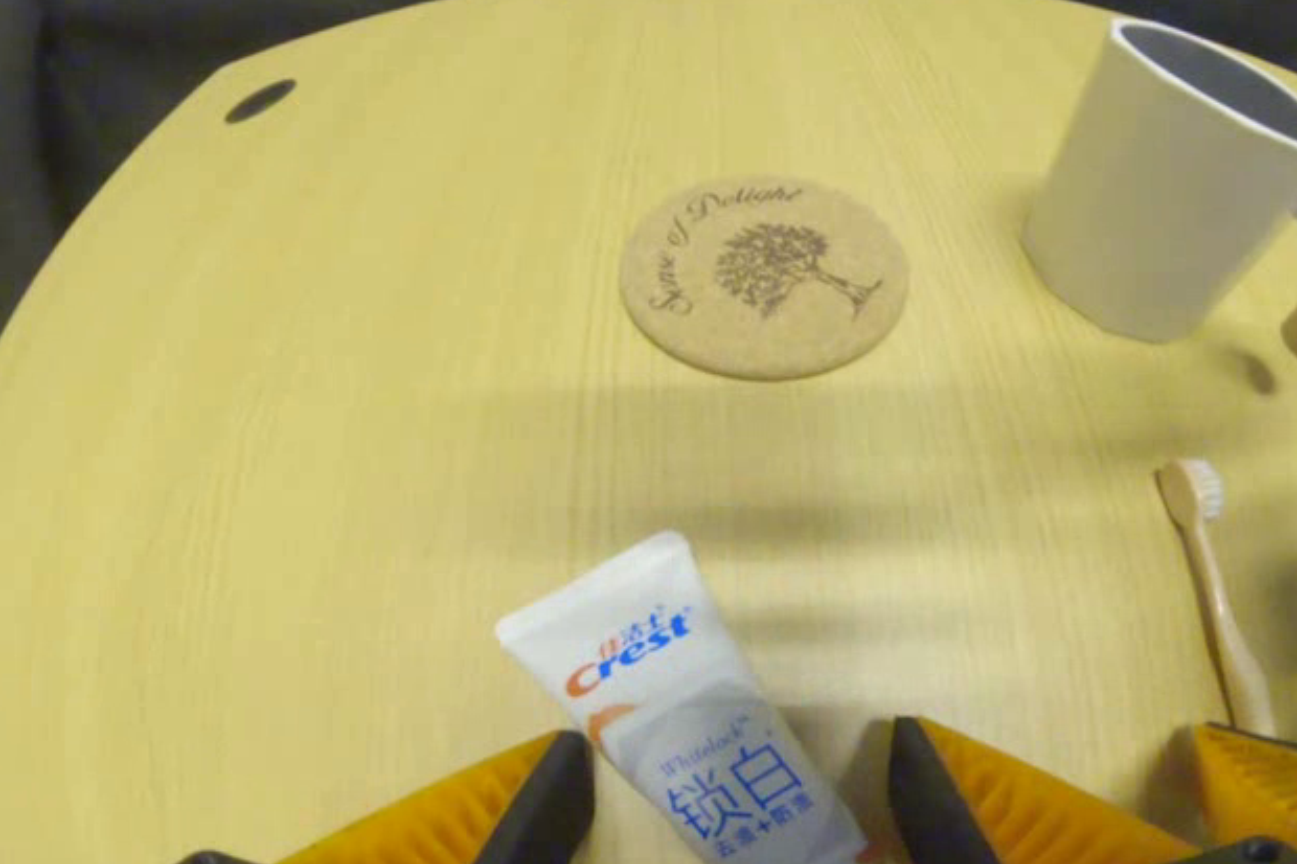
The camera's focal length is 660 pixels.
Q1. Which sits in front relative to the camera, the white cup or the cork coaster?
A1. When the white cup and the cork coaster are compared by distance to the camera, the closer is the white cup.

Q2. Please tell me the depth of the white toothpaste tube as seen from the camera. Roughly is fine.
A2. Looking through the camera, the white toothpaste tube is about 14 centimetres away.

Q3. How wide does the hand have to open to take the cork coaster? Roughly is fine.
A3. The estimated width of the cork coaster is 9 centimetres.

